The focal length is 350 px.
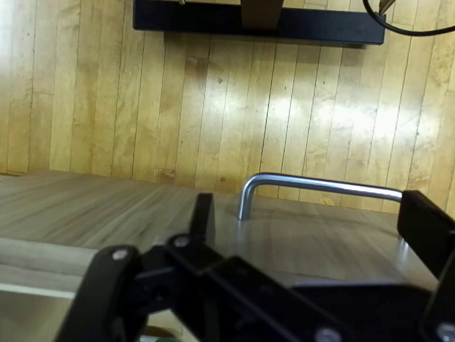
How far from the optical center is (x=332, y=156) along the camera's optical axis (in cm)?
93.5

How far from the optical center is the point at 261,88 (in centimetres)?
92.4

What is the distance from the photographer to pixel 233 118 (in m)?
0.938

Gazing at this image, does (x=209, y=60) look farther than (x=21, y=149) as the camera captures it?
No

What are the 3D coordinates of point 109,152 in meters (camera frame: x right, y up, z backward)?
(-0.326, 0.051, -0.972)

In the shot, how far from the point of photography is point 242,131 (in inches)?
37.04

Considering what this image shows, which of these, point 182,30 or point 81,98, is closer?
point 182,30

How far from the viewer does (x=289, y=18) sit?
82.7 centimetres

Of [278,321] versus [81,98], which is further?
[81,98]

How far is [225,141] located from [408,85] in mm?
510

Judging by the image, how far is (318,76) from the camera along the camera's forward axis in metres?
0.911

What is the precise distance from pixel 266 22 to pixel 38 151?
27.65 inches

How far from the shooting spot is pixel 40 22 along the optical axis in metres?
0.935

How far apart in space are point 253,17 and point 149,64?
33.4cm

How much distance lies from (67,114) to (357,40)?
2.564ft

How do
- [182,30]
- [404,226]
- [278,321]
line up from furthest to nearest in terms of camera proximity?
[182,30], [404,226], [278,321]

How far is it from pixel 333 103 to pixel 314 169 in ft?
0.602

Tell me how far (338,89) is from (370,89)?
0.084 metres

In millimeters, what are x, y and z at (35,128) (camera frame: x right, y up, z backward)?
(-528, 117, -974)

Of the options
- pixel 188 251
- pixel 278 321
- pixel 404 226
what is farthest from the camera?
pixel 404 226

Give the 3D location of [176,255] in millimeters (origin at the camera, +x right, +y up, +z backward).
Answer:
(-15, -26, -106)

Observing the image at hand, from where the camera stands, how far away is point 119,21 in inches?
36.38

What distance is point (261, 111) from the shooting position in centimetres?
93.1
